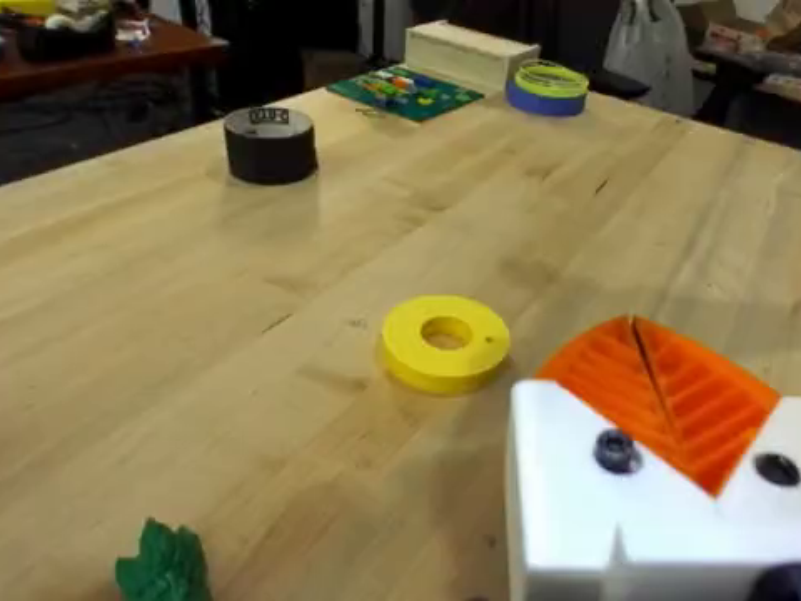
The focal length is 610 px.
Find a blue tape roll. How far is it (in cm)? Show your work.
Pixel: (549, 87)
Opposite edges: (507, 80), (586, 96)
Size in pixels = √((586 − 507)² + (96 − 80)²) = 81 px
True size ≈ 11.7 cm
Depth = focal length × true size ÷ size in pixels = 610 × 11.7 ÷ 81 = 88.1 cm
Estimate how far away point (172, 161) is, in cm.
61.3
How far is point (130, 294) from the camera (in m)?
0.439
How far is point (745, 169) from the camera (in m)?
0.797
